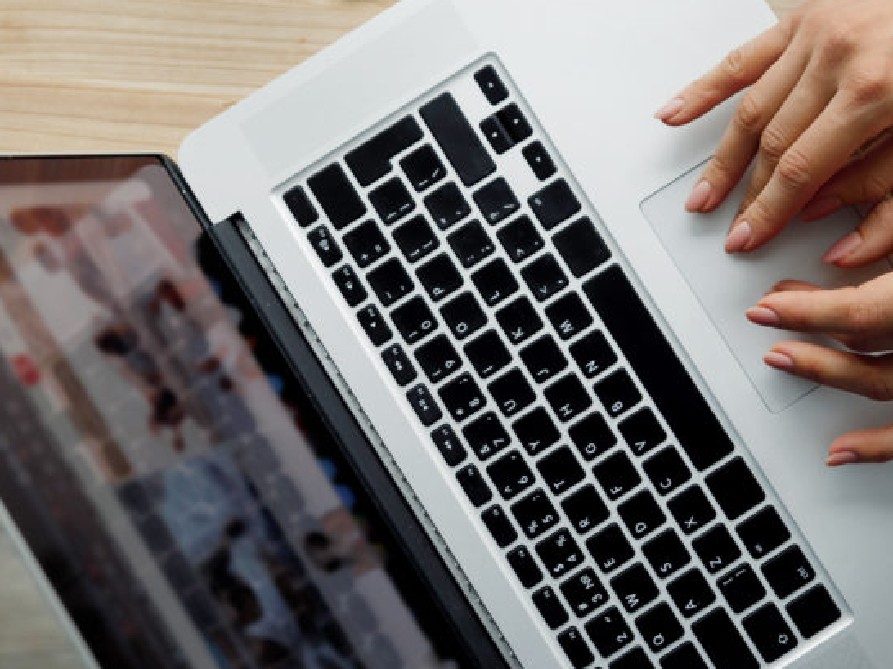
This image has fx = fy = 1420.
(1) What length does the black keyboard key at (658,367) have? Round it. Answer in a sentence.
Solution: Along its longest axis, the black keyboard key at (658,367) measures 9 centimetres.
